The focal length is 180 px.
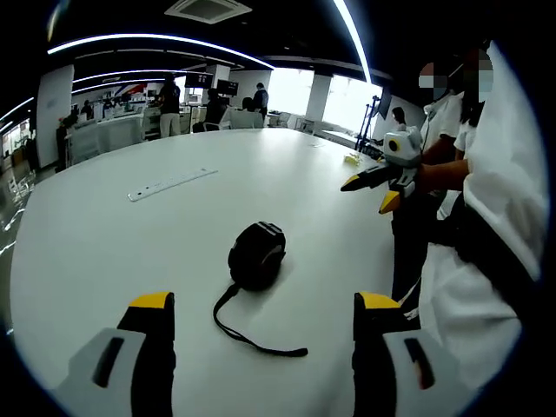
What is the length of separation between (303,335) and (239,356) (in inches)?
3.42

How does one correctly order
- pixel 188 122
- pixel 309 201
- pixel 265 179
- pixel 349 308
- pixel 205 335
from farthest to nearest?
pixel 188 122, pixel 265 179, pixel 309 201, pixel 349 308, pixel 205 335

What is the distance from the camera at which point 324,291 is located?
0.26 meters

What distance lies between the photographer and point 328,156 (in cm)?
108.5

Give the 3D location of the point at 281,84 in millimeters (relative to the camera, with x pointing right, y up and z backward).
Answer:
(281, 4216, -5052)

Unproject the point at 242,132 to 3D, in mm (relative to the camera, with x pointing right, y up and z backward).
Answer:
(-225, 597, -1287)

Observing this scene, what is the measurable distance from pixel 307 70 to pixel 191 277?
630.7 centimetres

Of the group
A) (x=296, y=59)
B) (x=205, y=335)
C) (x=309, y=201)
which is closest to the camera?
(x=205, y=335)

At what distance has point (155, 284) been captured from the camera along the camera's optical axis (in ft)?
0.69

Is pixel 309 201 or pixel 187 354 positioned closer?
pixel 187 354

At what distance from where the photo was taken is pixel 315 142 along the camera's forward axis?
1.48 m

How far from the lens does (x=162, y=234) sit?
294 mm

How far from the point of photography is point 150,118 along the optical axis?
2.29 meters

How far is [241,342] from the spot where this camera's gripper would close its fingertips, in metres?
0.12

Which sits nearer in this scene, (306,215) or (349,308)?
(349,308)

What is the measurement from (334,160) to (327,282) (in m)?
0.93

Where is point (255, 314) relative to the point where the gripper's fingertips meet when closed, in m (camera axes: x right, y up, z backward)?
(-0.026, -0.078, -0.099)

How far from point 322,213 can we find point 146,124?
3.25m

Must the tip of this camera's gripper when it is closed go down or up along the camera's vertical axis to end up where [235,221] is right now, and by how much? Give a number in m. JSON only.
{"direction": "up", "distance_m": 0.037}

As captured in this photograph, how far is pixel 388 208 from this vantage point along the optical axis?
263 mm

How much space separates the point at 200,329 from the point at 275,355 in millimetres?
97

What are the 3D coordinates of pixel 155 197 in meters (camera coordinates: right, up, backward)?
(-0.288, 0.034, -0.384)

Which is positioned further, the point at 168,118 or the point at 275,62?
the point at 275,62

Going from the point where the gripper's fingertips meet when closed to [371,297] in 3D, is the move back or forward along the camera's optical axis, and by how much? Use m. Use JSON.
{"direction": "back", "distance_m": 0.024}

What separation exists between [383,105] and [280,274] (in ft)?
7.20

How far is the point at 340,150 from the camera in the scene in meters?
1.44

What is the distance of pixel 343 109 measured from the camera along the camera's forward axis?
4.44 metres
